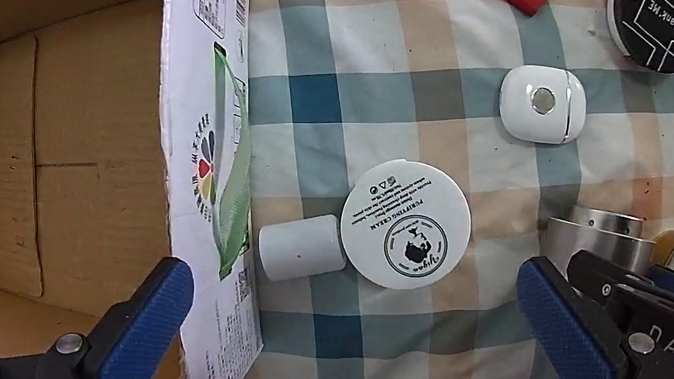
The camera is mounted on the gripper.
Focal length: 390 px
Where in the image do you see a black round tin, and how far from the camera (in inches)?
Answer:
(656, 18), 7 in
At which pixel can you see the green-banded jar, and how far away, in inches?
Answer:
Not in this picture
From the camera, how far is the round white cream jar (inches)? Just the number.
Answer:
8
